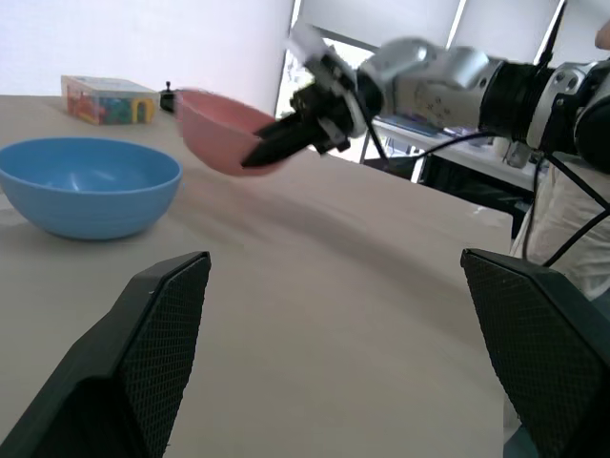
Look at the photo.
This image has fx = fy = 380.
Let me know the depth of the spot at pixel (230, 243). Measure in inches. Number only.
13.3
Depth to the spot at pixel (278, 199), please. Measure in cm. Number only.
45.5
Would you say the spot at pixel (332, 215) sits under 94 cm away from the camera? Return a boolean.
true
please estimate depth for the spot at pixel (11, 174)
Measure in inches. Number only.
11.9
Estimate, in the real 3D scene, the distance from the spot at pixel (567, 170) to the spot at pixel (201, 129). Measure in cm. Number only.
34.0
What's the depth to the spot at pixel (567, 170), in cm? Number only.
32.0
